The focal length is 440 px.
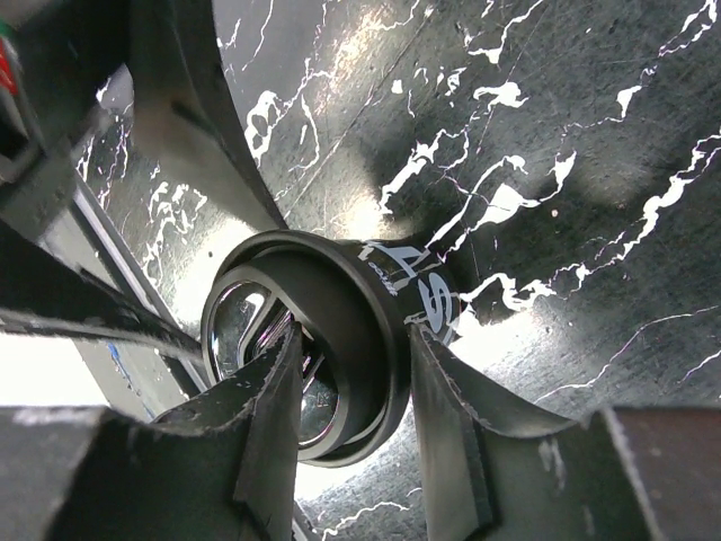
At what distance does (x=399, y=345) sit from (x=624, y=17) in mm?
152

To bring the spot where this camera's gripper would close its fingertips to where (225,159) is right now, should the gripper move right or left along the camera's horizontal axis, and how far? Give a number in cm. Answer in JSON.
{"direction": "left", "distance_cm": 5.0}

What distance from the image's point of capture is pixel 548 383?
0.208 m

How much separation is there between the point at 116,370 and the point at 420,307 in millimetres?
373

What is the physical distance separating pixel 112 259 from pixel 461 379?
40.0 centimetres

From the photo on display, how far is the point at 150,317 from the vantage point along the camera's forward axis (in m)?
0.150

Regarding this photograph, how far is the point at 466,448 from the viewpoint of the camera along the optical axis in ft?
0.223

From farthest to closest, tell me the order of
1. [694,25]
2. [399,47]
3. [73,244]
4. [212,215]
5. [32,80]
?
[73,244] > [212,215] > [399,47] > [694,25] > [32,80]

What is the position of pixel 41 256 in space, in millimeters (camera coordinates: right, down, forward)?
(-82, -5, 110)

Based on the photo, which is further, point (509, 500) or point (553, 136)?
point (553, 136)

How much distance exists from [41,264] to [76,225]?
374 millimetres

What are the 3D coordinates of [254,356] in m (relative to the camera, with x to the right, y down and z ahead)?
(-0.040, 0.029, 0.158)

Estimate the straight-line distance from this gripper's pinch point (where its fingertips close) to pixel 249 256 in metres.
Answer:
0.051

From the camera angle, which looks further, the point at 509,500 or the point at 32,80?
the point at 32,80

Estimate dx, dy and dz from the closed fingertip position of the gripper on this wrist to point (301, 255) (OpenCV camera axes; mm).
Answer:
(-20, -26, 2)

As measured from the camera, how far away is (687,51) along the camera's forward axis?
0.521 feet

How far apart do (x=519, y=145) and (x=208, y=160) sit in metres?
0.132

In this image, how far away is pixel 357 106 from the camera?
236 mm

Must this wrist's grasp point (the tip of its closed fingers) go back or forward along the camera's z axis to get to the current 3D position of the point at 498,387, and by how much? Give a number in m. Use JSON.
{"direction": "back", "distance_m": 0.059}

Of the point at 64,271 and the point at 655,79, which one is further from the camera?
the point at 655,79

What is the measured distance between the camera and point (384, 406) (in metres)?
0.142

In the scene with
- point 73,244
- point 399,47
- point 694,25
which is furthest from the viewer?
point 73,244

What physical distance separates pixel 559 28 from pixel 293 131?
0.149m

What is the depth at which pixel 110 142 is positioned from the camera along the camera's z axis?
367 mm

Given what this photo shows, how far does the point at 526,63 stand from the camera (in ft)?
0.617

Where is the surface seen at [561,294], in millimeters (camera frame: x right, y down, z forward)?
(88, 9, 198)

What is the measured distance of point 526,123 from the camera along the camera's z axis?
0.631ft
